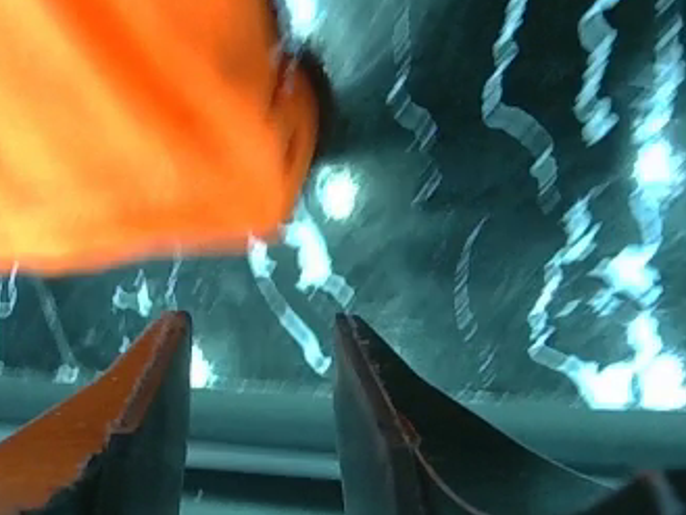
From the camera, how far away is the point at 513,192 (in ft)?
0.525

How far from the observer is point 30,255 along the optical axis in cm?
17.4

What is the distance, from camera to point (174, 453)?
4.84 inches

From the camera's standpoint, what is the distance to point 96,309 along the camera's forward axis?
0.209 m

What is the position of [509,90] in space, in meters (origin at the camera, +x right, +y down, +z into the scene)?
(0.030, -0.030, 0.149)

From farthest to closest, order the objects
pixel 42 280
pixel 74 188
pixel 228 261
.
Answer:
pixel 42 280, pixel 228 261, pixel 74 188

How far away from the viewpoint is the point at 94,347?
8.55 inches

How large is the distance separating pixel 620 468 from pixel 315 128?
103 mm

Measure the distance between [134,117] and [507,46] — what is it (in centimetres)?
7.1

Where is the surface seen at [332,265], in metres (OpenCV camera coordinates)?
(-0.003, 0.002, 0.181)

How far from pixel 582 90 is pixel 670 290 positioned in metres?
0.044

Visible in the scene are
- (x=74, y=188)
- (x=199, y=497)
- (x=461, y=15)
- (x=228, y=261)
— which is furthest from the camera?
(x=199, y=497)

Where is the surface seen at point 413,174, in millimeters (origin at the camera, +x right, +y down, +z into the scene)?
(14, -17, 163)

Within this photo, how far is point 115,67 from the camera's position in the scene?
0.151 meters

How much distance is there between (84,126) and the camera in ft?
0.518

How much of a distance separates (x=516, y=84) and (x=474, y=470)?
0.086 m

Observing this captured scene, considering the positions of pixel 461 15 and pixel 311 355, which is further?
pixel 311 355

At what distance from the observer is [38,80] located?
15.5 cm

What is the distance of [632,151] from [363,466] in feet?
0.258

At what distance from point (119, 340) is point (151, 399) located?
11.7cm

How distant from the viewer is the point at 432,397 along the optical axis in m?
0.105

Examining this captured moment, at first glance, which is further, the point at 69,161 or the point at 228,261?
the point at 228,261

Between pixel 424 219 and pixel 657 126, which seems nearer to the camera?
pixel 657 126
